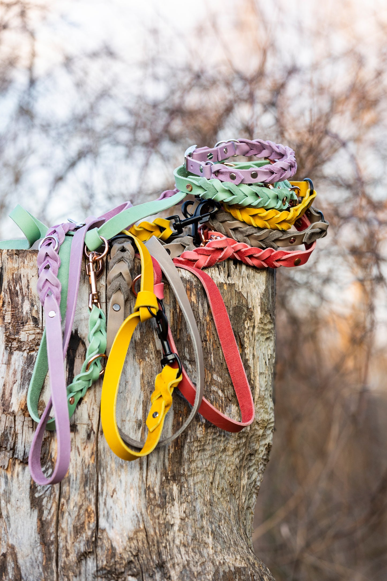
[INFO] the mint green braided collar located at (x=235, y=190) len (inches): 6.3
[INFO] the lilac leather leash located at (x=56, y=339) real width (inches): 0.9
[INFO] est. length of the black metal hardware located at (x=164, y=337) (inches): 3.4
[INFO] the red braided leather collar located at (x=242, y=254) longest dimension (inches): 6.7
